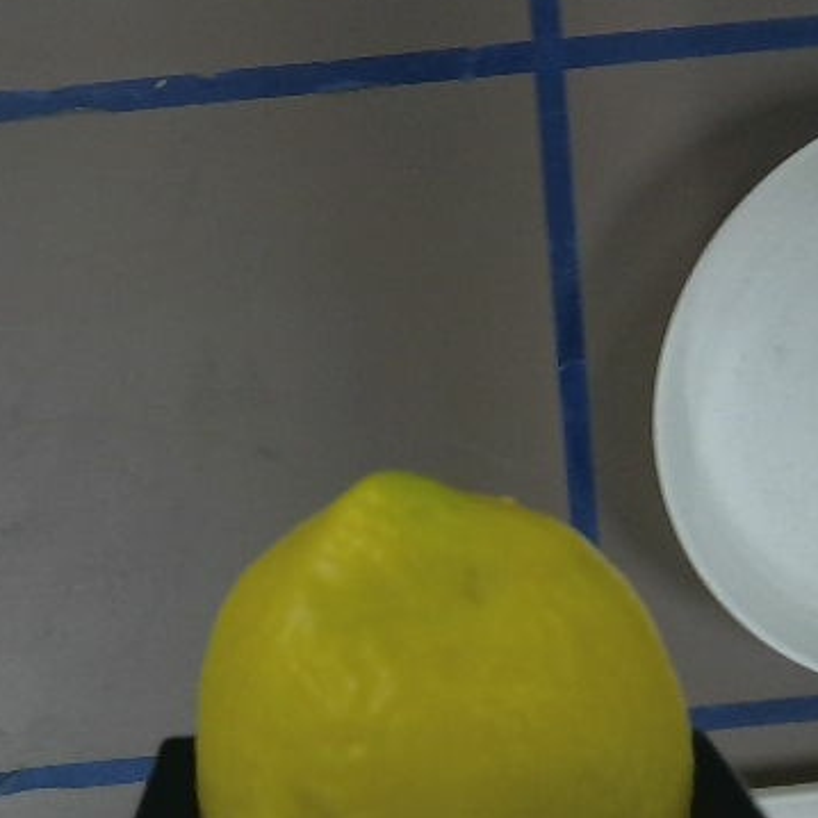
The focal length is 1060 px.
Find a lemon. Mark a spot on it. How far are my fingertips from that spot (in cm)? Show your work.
Where the fingertips would meet: at (432, 787), depth ≈ 16.0 cm
Lemon: at (447, 743), depth ≈ 13.1 cm
Ahead = object depth - fingertip depth = 13.1 - 16.0 = -2.9 cm
Right of the fingertips ≈ 0.0 cm
Down from the fingertips ≈ -1.6 cm
Total distance = sqrt(ahead^2 + right^2 + down^2) = sqrt((-2.9)^2 + 0.0^2 + (-1.6)^2) = 3.3 cm
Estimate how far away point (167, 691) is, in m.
0.386
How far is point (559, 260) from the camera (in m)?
0.358
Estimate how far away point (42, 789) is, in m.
0.393
